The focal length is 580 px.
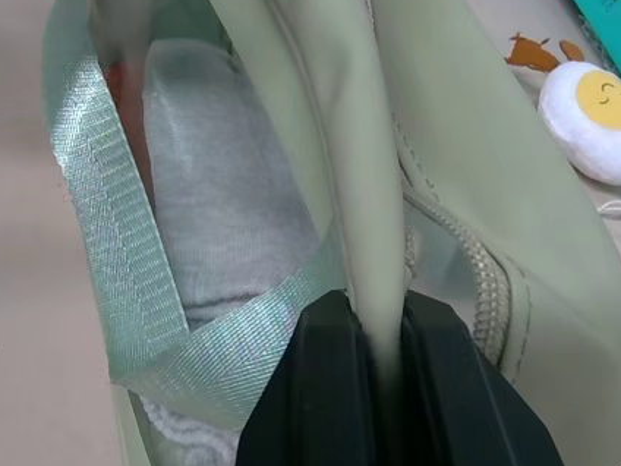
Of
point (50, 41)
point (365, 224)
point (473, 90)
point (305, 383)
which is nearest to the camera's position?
point (305, 383)

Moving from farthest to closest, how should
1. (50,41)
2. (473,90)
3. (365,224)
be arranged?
(50,41) > (473,90) > (365,224)

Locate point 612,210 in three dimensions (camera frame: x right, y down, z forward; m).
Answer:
(0.188, -0.014, 0.359)

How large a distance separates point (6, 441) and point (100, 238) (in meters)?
0.077

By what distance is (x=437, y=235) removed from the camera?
106 millimetres

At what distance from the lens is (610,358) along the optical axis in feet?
0.323

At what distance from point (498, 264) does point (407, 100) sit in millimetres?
43

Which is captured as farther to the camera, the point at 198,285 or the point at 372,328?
the point at 198,285

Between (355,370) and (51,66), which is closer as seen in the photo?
(355,370)

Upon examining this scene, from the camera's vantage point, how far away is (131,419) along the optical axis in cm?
20.4

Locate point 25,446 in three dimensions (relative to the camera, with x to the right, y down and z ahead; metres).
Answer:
(-0.096, 0.072, 0.192)

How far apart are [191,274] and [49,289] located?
7.3 cm

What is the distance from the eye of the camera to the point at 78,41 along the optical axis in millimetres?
180

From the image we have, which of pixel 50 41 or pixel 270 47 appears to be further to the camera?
pixel 50 41

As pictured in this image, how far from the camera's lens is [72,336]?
21.6 cm

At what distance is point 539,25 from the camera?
490 mm

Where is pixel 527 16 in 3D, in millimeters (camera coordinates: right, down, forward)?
(184, -183, 492)

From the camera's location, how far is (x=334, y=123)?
101 mm

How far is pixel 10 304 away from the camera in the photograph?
216mm

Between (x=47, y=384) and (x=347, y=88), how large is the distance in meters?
0.165

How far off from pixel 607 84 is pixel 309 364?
369mm

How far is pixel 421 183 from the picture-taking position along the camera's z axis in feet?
0.380
